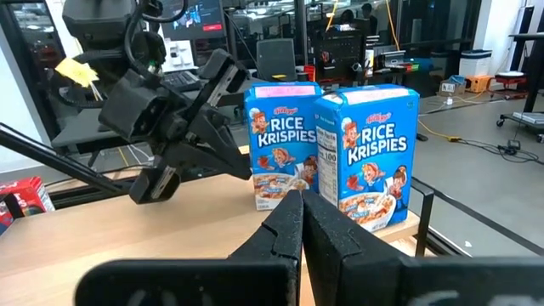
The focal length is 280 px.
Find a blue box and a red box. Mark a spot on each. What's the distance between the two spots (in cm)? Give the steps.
Blue box: pixel (365, 115), depth ~ 20.9 cm
Red box: pixel (27, 188), depth ~ 47.3 cm
Gap in the image plane ~ 50.8 cm
Depth gap = 47.3 - 20.9 = 26.4 cm
Straight-line distance = sqrt(gap in the image plane**2 + depth gap**2) = sqrt(50.8**2 + 26.4**2) = 57.3 cm
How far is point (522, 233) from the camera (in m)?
1.64
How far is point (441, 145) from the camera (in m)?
2.90
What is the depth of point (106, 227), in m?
0.29
